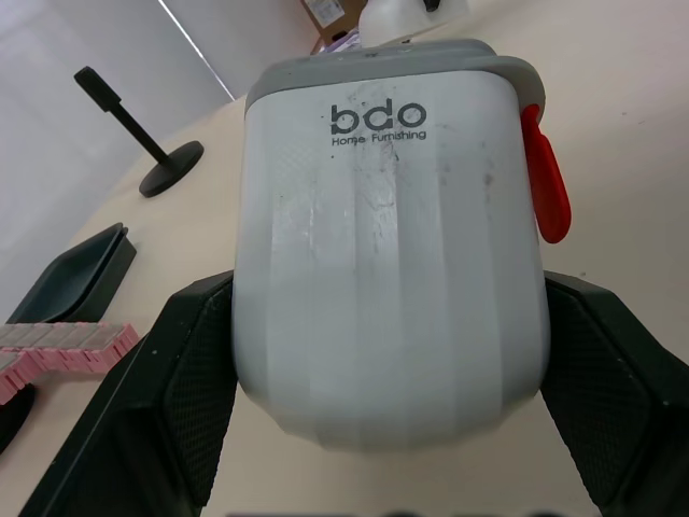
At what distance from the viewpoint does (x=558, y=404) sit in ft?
0.267

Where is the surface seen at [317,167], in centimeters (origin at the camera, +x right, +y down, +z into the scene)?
(-0.6, -1.8, 8.3)

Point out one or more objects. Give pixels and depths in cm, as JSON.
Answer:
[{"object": "case", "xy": [388, 248], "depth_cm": 7.4}]

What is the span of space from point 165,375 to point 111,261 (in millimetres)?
353

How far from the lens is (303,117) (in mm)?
89

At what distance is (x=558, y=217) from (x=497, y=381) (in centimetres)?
5.0

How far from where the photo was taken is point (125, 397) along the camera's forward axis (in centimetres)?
5.8

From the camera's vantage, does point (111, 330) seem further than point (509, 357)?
Yes

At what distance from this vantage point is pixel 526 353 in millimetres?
71

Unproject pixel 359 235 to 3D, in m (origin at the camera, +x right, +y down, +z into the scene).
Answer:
(0.002, -0.004, 0.076)

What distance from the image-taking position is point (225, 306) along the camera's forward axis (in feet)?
0.282

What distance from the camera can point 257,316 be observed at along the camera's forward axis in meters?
0.077

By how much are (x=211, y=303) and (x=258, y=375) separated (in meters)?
0.016

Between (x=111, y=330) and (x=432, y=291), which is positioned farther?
(x=111, y=330)

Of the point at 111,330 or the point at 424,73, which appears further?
the point at 111,330

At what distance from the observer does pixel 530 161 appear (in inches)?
4.03

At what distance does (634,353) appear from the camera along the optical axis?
6.2cm

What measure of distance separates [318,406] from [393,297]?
0.022m
